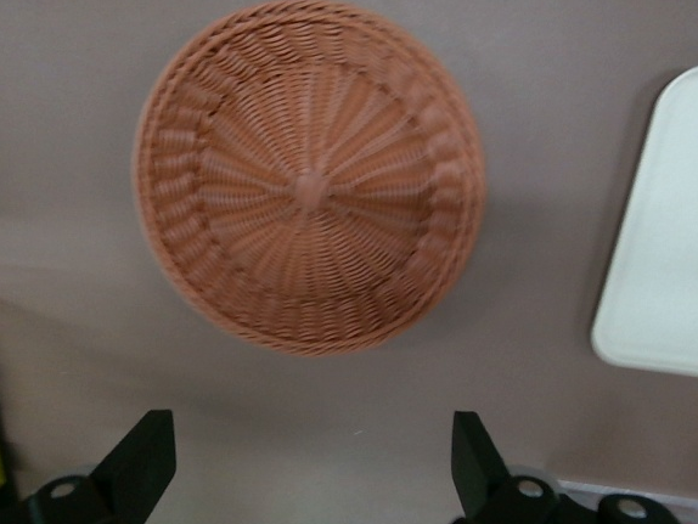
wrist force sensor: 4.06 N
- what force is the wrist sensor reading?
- 4.06 N
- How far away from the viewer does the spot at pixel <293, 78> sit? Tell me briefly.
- Maybe 0.402 m.
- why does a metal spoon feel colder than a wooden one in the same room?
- metal conducts heat away from your hand faster than wood does.
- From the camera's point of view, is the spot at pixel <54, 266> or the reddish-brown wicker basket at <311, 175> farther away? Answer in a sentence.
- I think the spot at pixel <54, 266>.
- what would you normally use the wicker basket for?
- holding bread, fruit or snacks
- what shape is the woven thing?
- it's round, like a shallow circular dish.
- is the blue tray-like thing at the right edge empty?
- it's not blue, it's whitish
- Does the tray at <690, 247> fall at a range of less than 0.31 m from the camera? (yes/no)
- no
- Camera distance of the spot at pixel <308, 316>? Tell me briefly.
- Roughly 0.447 m from the viewpoint.
